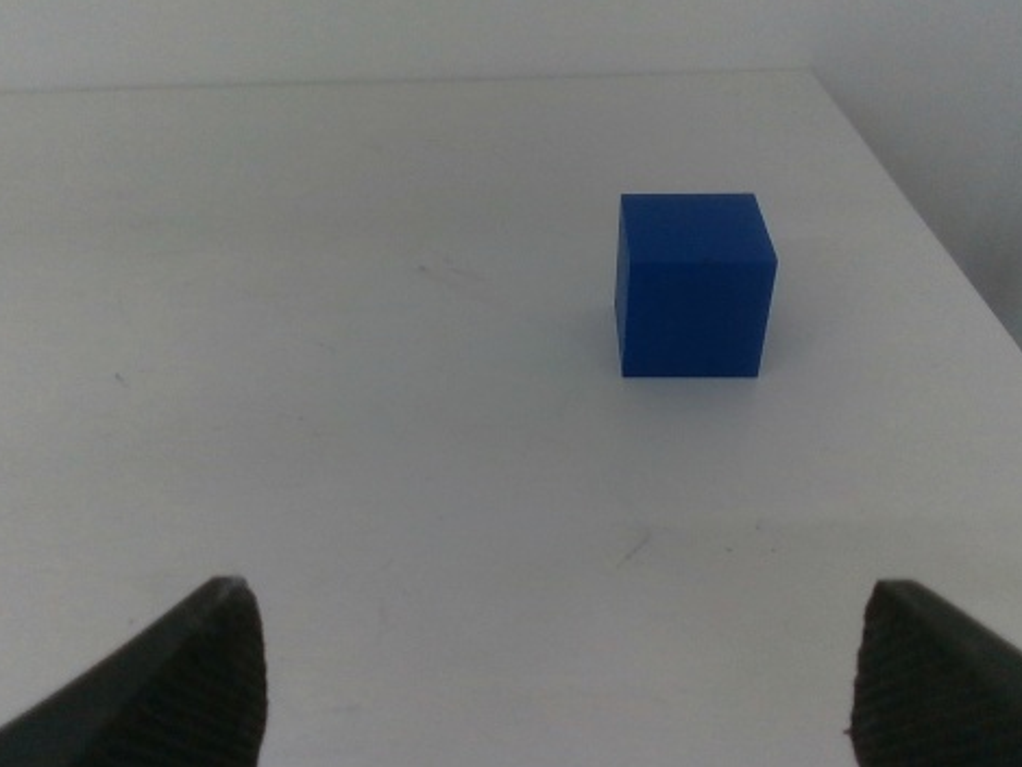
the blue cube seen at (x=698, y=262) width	54 millimeters.
